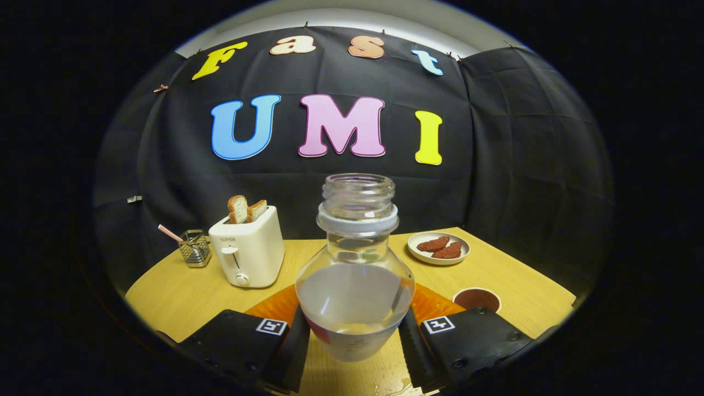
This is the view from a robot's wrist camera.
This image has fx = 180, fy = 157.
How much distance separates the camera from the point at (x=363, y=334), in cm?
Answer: 7.2 centimeters
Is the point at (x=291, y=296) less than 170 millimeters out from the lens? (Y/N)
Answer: Y
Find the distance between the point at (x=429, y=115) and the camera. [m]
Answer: 0.742 meters
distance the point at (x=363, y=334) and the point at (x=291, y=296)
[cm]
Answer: 5.8 centimeters
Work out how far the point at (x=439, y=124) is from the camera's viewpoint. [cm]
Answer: 76.4 centimeters
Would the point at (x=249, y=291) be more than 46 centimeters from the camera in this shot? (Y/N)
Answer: N
